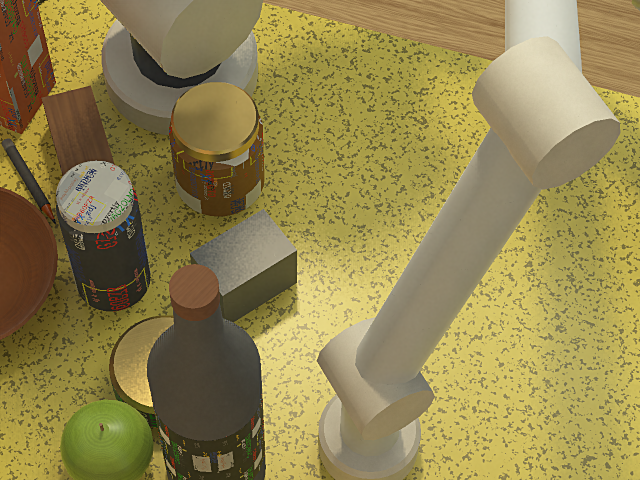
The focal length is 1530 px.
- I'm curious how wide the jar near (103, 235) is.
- 6 centimetres
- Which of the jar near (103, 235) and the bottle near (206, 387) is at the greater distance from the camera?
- the jar
